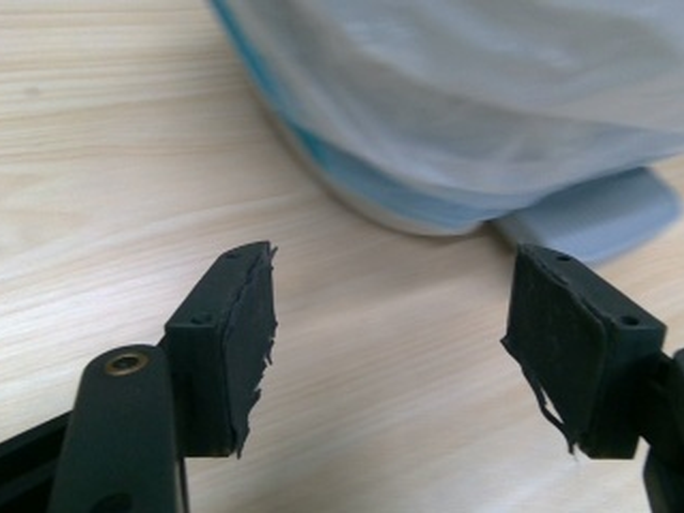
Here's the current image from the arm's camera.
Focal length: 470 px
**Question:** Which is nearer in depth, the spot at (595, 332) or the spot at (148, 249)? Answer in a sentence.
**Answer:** The spot at (595, 332) is in front.

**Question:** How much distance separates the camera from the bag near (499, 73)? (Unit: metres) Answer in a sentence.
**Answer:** It's about 0.108 m away.

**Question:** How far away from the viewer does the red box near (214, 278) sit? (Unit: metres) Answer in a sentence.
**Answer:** I don't see the red box anywhere in the frame.

